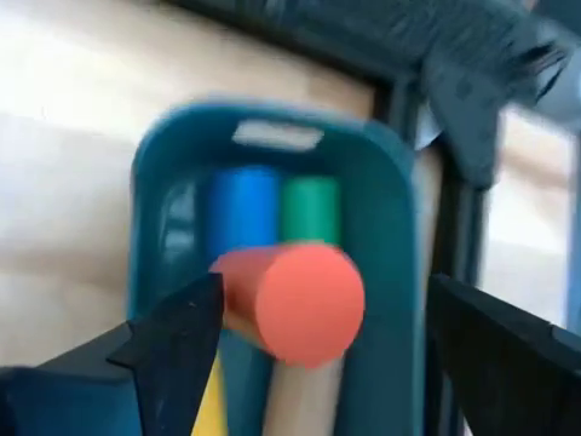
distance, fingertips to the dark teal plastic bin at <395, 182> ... 63 millimetres.
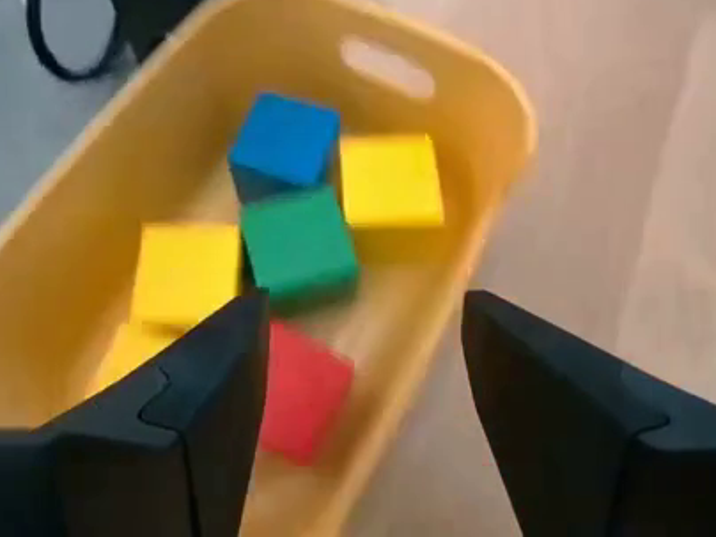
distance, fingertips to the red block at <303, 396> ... 45 millimetres.
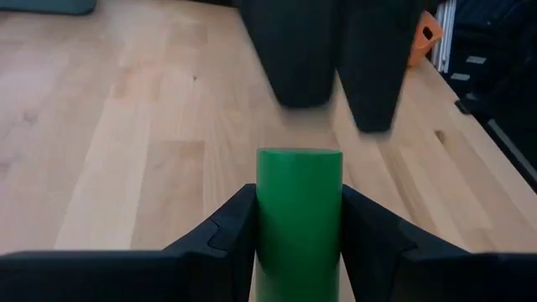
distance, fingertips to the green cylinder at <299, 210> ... 30 millimetres.
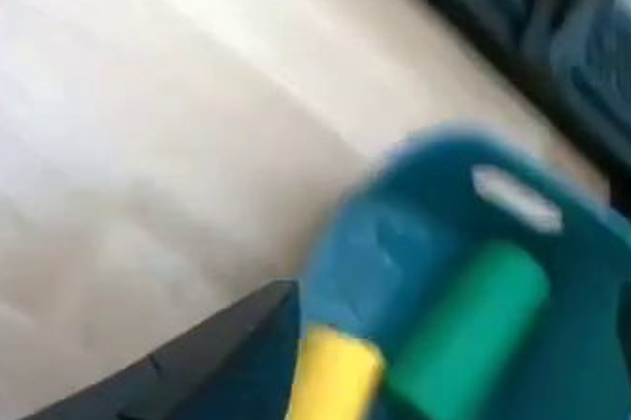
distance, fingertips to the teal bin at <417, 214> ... 101 millimetres.
